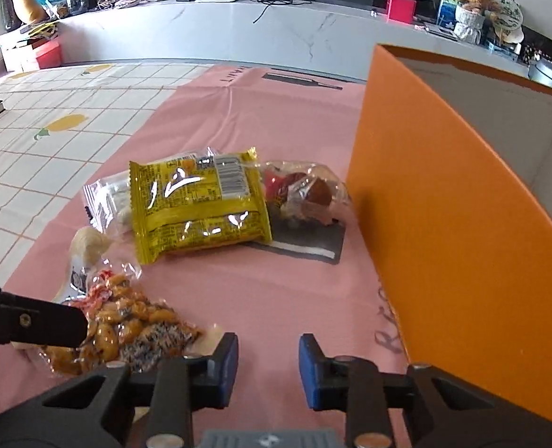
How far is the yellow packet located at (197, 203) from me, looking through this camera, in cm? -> 21.6
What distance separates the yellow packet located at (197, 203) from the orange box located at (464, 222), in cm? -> 15.3
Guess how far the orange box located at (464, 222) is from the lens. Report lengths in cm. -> 12.4
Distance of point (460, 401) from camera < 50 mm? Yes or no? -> no
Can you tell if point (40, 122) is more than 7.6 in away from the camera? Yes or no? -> yes
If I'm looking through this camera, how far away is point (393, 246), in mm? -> 190
